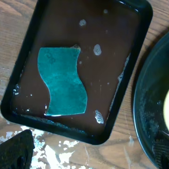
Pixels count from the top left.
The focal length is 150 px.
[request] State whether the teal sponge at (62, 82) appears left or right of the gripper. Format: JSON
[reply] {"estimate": "left"}
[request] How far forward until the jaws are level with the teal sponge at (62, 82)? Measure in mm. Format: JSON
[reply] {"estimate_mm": 181}
